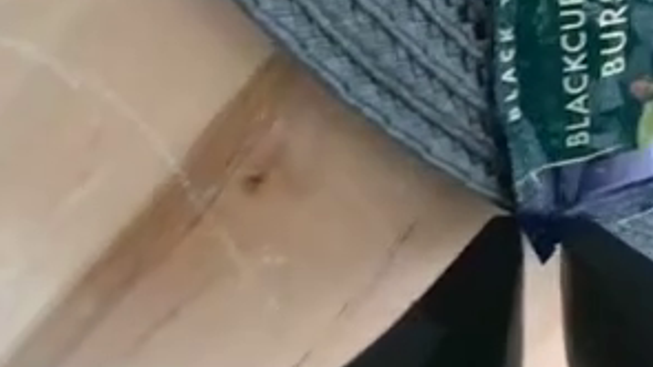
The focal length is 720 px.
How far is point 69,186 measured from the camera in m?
0.09

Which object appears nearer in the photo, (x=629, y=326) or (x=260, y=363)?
(x=629, y=326)

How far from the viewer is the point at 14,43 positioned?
8.4cm

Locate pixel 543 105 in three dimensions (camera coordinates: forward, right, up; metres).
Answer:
(0.094, 0.029, 0.011)

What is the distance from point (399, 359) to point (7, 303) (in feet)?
0.17

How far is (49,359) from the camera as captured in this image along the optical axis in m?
0.10

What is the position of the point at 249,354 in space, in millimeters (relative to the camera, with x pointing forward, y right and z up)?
(108, -10, -24)

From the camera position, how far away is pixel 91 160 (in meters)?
0.09

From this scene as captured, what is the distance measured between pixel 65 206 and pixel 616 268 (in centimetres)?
6.5

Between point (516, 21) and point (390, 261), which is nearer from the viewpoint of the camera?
point (516, 21)

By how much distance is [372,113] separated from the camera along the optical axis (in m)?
0.09

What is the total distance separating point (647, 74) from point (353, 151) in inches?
1.67

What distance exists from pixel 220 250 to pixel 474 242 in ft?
0.11

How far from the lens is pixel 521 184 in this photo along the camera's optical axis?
3.87 inches

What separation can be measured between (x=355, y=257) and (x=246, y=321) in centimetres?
1.7

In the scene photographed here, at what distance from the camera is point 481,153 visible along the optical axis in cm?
9.9

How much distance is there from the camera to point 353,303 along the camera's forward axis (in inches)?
4.33

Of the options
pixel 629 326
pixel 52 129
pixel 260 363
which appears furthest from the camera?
pixel 260 363

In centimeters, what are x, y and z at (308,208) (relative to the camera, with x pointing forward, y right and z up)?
(10.2, -0.2, -0.3)

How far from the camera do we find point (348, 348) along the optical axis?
0.370 ft

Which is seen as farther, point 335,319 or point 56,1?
point 335,319

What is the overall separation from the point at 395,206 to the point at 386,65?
0.02m

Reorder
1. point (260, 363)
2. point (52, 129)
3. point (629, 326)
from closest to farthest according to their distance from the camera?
point (629, 326) → point (52, 129) → point (260, 363)
